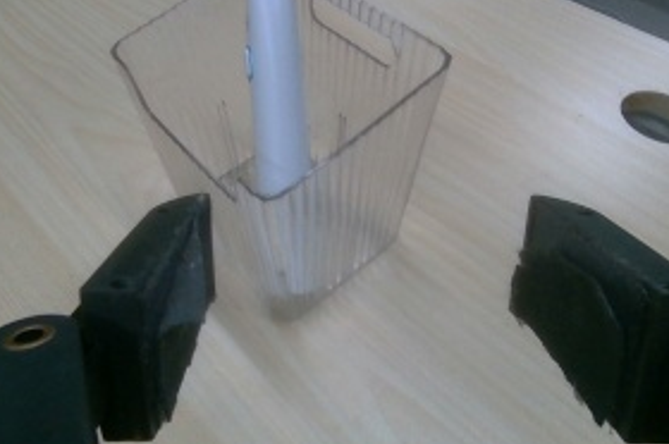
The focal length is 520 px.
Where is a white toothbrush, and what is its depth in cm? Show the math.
Pixel: (273, 63)
Edge pixels: (248, 53), (300, 49)
Size in pixels = sqrt((300 - 248)**2 + (53 - 49)**2) = 52 px
Physical size ~ 2.2 cm
Depth = focal length * physical size / size in pixels = 520 * 2.2 / 52 = 22.0 cm
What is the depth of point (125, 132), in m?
0.325
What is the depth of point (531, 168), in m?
0.309
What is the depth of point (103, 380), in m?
0.068
